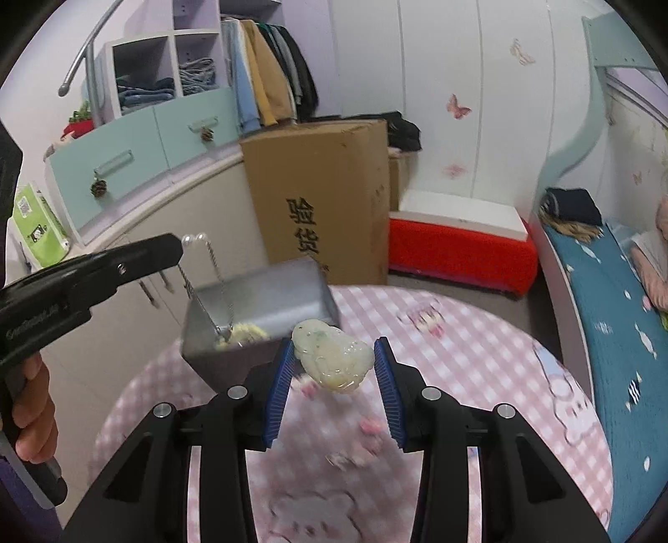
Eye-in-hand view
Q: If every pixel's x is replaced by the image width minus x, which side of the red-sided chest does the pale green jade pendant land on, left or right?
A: right
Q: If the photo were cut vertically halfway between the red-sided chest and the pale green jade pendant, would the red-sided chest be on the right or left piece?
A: right
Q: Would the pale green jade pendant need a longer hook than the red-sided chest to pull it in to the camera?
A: no
